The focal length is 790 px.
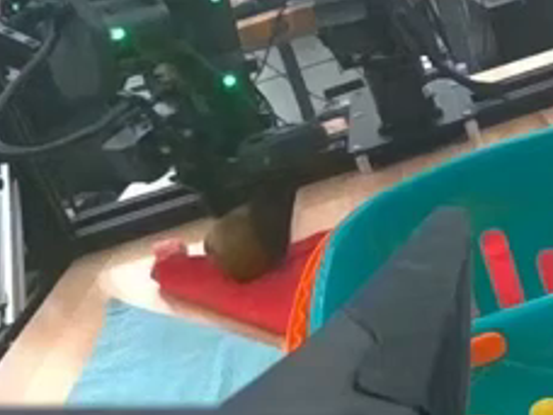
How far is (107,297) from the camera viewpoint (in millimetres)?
710

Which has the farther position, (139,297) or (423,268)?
(139,297)

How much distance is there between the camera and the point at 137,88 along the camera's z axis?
0.576 meters

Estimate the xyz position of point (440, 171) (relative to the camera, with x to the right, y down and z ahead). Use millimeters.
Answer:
(88, -19, 412)

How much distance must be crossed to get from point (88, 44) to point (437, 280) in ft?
1.558

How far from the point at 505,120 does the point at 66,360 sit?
42.4 cm

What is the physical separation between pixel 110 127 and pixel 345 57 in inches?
9.67

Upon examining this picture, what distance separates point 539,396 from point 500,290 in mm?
138

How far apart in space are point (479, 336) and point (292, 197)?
37.3 cm

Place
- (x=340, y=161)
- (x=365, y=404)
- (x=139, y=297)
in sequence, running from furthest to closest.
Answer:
(x=340, y=161) → (x=139, y=297) → (x=365, y=404)

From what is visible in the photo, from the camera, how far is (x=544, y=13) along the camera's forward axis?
2253mm

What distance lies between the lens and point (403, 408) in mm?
56

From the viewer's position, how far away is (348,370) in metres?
0.063

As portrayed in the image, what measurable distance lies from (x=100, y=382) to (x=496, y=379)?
350 mm

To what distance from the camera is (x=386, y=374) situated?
0.202 ft

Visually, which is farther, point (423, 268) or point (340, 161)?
point (340, 161)

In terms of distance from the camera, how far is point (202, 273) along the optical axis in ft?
2.154

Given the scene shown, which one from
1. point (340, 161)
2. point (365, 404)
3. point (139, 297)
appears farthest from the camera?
point (340, 161)

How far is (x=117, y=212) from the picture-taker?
2.767ft

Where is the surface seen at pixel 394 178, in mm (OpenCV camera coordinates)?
(107, -26, 703)

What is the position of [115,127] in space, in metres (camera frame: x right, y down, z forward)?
(-0.107, -0.057, 0.574)

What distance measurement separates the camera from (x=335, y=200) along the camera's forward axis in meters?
0.708
